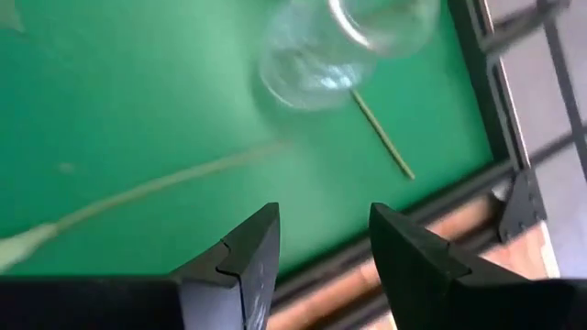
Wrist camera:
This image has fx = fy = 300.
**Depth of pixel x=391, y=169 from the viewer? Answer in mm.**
Somewhere near 267 millimetres.

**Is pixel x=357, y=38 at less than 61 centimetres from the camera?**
yes

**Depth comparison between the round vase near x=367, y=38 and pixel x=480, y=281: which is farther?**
The round vase near x=367, y=38, it's more distant.

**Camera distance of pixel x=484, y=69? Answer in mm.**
Around 269 millimetres.

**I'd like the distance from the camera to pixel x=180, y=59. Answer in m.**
Estimated at 0.216 metres.

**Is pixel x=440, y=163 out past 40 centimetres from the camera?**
no

